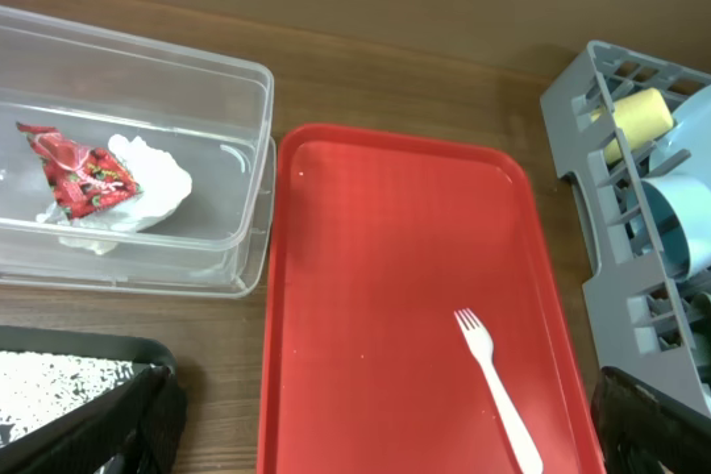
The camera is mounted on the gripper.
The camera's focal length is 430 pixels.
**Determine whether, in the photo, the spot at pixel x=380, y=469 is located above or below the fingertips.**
Below.

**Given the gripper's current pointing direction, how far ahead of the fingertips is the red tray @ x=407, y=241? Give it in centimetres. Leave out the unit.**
33.1

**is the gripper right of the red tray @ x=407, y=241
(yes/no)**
No.

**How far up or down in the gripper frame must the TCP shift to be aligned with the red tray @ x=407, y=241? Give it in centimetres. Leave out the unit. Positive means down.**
12.9

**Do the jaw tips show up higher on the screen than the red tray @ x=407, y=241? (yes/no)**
No.

